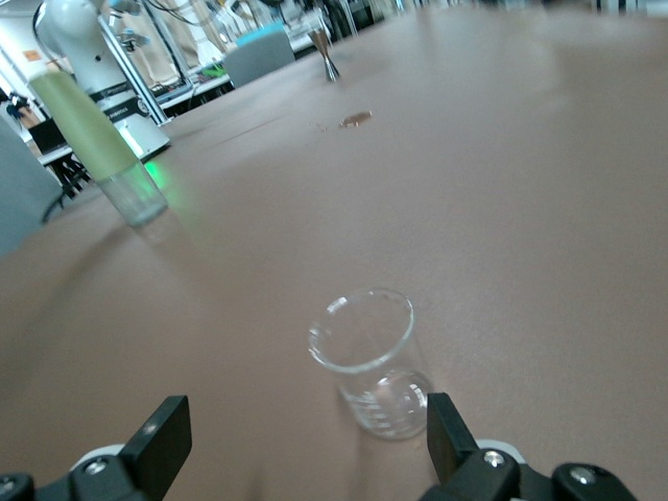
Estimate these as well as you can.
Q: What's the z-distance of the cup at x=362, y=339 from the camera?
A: 25.5 centimetres
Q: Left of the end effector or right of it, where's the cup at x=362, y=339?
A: right
